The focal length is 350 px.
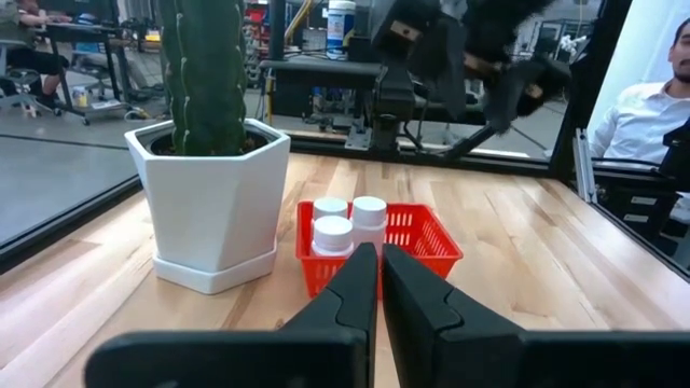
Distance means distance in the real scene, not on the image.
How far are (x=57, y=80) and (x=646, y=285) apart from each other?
440.7 cm

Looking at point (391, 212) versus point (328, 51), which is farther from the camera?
point (328, 51)

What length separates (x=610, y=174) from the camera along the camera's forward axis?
0.697 metres

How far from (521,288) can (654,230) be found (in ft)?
1.801

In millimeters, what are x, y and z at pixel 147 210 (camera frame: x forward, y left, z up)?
(492, 285, -19)

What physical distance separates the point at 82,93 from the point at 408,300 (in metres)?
4.418

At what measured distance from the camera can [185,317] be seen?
32.5 centimetres

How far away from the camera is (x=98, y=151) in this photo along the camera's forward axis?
2.873m

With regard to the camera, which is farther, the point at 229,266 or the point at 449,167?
the point at 449,167

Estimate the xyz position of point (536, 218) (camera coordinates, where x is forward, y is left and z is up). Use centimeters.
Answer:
(57.0, -30.9, -3.5)

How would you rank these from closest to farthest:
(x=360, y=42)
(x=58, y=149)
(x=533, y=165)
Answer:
(x=533, y=165) < (x=360, y=42) < (x=58, y=149)

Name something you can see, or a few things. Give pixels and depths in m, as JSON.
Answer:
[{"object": "basket", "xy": [421, 239], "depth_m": 0.413}]

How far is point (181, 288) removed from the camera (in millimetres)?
356

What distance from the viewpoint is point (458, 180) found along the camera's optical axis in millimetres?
697

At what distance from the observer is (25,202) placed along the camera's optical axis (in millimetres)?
2070

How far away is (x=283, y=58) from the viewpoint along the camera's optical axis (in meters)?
1.127

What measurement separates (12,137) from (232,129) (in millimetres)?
3932

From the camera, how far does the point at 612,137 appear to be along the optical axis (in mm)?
1077
